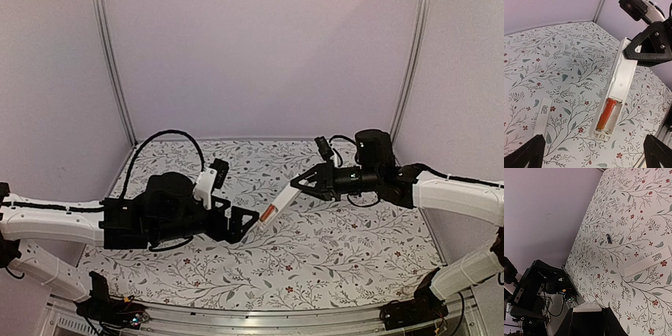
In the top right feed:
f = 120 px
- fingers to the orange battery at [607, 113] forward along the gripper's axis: 2.2 in.
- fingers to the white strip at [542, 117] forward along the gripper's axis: 6.1 in.
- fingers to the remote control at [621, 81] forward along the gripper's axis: 3.1 in.
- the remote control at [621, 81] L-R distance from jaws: Right 1.4 in.
